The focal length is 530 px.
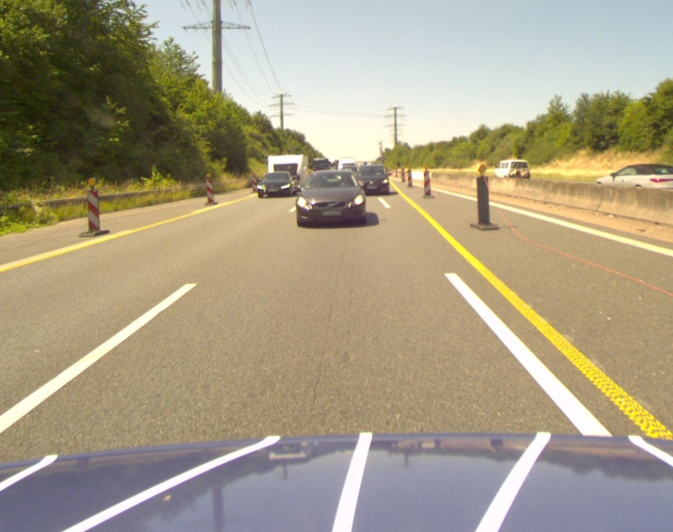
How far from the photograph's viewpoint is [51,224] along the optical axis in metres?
17.8

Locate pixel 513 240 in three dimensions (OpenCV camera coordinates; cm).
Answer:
(375, -58, 1095)

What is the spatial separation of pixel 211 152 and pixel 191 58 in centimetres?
1207

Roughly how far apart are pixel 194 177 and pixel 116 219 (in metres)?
17.6

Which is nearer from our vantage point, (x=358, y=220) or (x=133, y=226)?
(x=358, y=220)

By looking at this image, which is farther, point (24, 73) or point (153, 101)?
point (153, 101)

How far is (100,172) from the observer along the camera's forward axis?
29.2 m

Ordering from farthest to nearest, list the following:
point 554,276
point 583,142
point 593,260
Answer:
point 583,142
point 593,260
point 554,276

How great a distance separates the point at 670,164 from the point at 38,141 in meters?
46.6

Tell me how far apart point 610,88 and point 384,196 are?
50289 mm

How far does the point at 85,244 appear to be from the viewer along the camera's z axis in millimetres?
13280

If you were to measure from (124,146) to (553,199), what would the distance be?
23961 millimetres

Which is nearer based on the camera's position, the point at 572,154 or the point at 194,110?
the point at 194,110

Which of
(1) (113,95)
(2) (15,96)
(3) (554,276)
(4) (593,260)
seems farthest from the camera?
(1) (113,95)

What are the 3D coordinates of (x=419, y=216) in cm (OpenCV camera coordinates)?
(260, -158, 1607)

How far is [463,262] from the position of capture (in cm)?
883

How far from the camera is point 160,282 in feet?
27.6

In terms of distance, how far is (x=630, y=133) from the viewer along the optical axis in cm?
5484

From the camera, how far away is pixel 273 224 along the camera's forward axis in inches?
612

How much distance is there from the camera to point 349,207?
1308cm

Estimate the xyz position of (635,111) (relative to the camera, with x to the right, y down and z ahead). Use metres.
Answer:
(34.03, -17.35, 55.67)

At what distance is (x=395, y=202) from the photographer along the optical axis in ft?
73.5

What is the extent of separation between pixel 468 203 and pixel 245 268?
1310cm
